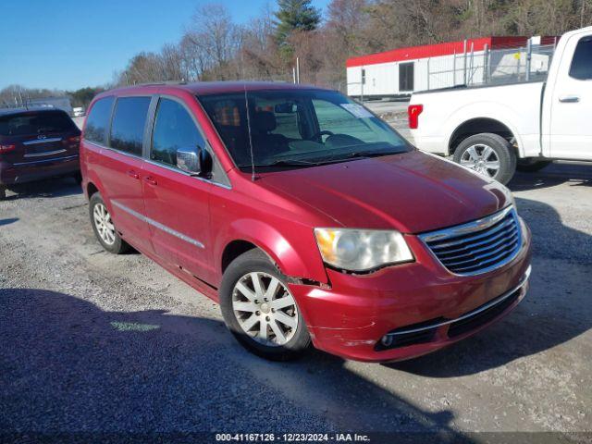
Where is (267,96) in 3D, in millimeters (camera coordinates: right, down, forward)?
(-232, -1029, 3898)

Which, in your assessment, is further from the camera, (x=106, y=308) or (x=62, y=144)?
(x=62, y=144)

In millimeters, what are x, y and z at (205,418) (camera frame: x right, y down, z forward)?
(-507, 1106, 2672)

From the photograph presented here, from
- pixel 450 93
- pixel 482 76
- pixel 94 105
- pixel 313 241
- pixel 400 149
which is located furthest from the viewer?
pixel 482 76

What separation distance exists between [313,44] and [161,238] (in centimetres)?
5959

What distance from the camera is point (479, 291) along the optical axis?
2717 mm

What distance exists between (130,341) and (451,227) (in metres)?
2.43

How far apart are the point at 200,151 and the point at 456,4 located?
5471 cm

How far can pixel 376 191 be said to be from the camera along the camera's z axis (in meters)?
2.94

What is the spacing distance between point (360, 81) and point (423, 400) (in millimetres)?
35895

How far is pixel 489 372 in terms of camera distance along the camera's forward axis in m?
2.98

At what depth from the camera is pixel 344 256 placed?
8.52ft

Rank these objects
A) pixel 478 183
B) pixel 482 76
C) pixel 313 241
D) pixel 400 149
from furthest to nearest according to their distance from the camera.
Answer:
pixel 482 76, pixel 400 149, pixel 478 183, pixel 313 241

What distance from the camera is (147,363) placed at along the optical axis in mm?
3227

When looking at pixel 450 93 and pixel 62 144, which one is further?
pixel 62 144

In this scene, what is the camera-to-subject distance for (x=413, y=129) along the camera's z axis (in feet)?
25.0

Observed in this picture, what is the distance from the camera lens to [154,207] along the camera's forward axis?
4.04 m

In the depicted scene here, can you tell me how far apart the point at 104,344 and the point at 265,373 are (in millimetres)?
1298

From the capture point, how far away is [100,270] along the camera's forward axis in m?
5.07

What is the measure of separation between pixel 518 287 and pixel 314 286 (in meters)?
1.38

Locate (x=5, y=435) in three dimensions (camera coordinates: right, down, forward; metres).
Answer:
(-1.59, 1.17, 2.60)

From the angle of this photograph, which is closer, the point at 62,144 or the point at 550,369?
the point at 550,369

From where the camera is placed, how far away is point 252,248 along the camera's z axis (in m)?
3.15
